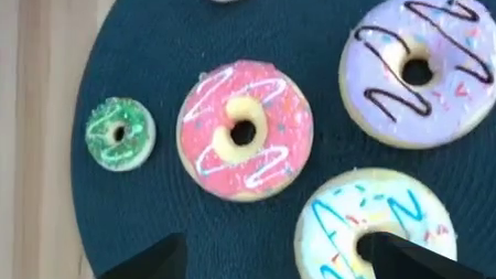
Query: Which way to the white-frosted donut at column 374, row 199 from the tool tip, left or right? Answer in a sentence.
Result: I'd say right.
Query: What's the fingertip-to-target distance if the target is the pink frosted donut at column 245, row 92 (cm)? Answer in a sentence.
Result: I'd put it at 12.0cm.
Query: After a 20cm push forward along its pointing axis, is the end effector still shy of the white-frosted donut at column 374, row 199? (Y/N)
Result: N
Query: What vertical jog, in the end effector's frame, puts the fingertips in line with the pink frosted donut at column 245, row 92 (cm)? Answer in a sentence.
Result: Move the gripper 3.7cm up.
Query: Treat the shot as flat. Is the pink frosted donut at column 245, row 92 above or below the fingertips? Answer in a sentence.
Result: In the shot, the pink frosted donut at column 245, row 92 is above the fingertips.
